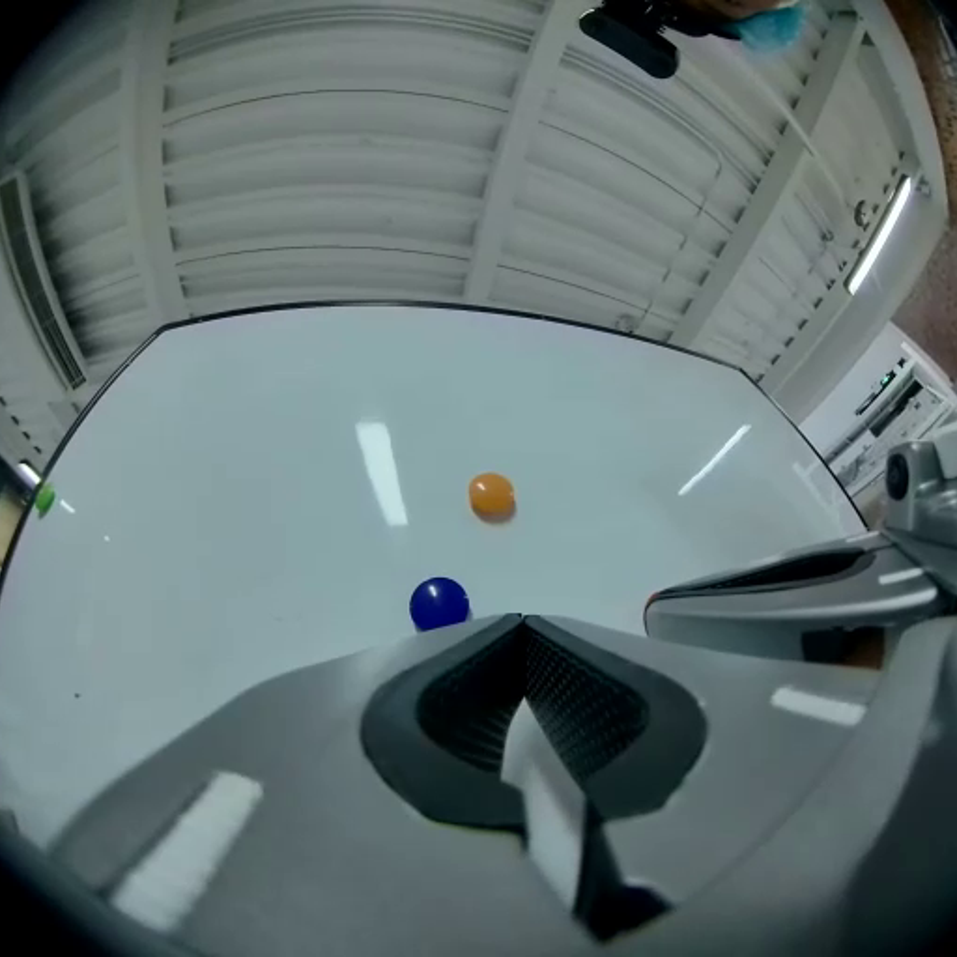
* **estimated width of the orange magnet at x=492, y=496:** 0.029 metres
* **nearer of the blue magnet at x=440, y=602 and the orange magnet at x=492, y=496:** the blue magnet
